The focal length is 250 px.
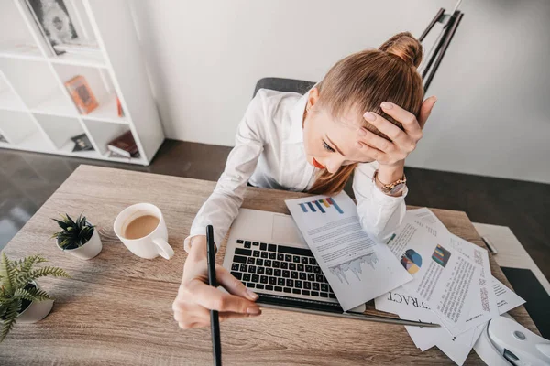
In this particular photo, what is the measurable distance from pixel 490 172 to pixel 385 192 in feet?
6.80

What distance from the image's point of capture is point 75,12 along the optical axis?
1.51 m

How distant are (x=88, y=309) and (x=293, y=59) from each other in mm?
1630

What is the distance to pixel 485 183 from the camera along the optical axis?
2141 millimetres

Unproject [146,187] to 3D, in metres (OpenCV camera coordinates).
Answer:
(-0.40, 0.01, 0.79)

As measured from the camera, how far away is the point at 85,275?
60 centimetres

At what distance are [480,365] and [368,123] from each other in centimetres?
58

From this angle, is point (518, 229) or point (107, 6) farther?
point (518, 229)

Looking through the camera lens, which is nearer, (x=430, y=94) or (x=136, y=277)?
(x=136, y=277)

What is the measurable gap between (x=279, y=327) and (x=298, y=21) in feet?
5.19

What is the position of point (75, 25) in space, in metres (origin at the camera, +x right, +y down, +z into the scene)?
(-1.22, -0.96, 1.55)

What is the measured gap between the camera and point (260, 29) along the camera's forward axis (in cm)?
154

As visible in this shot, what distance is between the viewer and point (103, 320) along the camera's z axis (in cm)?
54

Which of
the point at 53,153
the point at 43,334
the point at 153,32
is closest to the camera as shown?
the point at 43,334

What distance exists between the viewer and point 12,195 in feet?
5.63

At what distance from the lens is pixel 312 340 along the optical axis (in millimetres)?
550

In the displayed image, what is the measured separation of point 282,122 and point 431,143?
1.64 metres

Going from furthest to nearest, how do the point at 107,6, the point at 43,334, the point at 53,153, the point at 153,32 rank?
the point at 53,153 > the point at 153,32 > the point at 107,6 > the point at 43,334

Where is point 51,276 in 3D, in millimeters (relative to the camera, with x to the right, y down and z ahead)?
(-522, 220, 595)

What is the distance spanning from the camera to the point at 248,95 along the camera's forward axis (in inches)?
73.4

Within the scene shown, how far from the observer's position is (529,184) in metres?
2.16

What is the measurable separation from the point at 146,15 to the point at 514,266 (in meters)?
2.42

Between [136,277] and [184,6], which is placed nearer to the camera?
[136,277]
